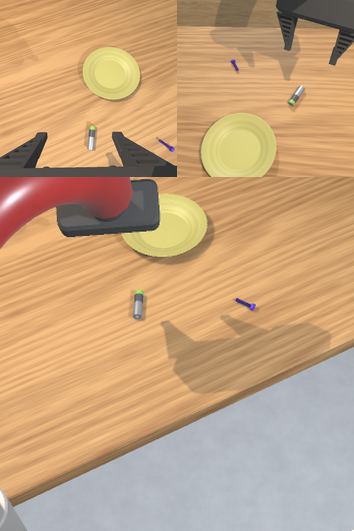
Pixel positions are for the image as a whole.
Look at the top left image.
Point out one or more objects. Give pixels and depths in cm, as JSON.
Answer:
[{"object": "plate", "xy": [111, 73], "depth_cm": 34.0}, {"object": "battery", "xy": [91, 138], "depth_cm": 27.9}, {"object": "bolt", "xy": [169, 147], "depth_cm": 28.7}]

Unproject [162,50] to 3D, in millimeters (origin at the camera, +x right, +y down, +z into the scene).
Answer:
(217, -111, 373)

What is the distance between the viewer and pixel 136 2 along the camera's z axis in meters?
0.428

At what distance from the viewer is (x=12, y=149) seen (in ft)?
0.911

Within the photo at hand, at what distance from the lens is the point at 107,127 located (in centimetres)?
30.2

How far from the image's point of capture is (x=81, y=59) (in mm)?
353

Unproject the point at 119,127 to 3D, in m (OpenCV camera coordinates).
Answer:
(0.073, 0.093, 0.303)

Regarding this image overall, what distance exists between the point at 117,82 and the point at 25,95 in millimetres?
243

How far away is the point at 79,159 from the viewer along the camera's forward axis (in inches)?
10.96

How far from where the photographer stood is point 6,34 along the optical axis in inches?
14.49

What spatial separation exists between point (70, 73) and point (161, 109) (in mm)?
253

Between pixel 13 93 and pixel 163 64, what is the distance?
1.368 ft

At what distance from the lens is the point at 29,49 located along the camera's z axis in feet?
1.165

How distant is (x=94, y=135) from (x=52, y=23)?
1.148 feet

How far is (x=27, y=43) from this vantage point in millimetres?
361

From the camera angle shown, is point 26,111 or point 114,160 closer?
point 114,160
